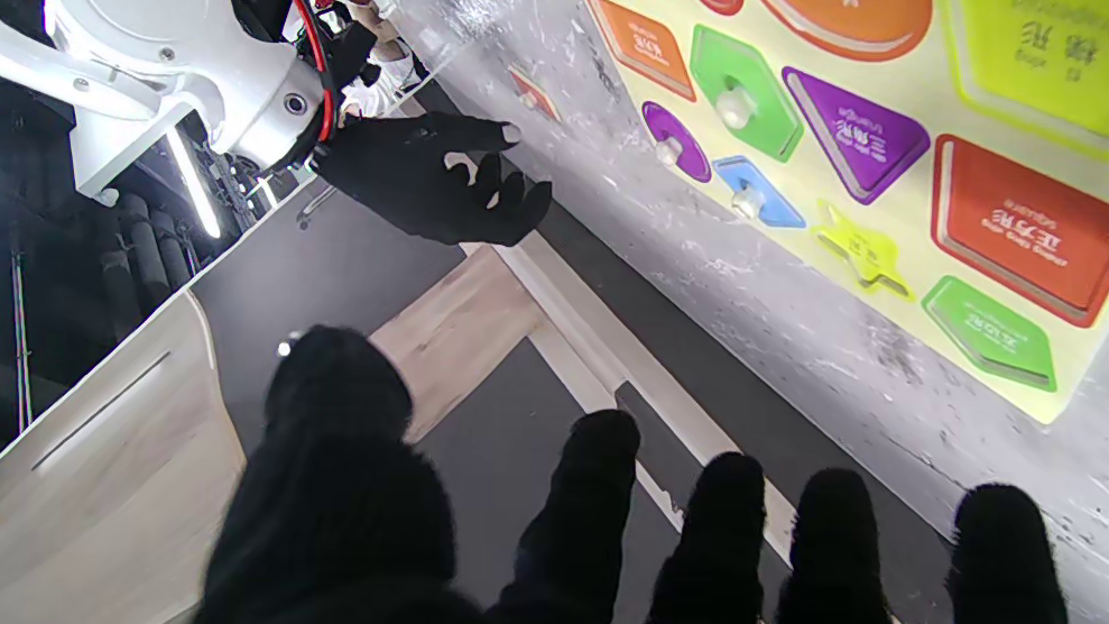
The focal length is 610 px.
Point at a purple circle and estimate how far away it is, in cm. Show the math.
Location: (664, 126)
Edges: (644, 103), (709, 180)
Apparent size = √((709 - 644)² + (180 - 103)²) = 101 px
True size ≈ 4.5 cm
Distance from the camera = focal length · true size / apparent size = 610 · 4.5 / 101 = 27.2 cm
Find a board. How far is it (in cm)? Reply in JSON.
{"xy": [948, 124], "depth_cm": 14.8}
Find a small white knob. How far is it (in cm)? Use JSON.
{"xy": [733, 107], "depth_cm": 21.9}
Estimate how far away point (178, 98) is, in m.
0.34
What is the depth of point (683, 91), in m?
0.24
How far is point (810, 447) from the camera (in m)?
0.56
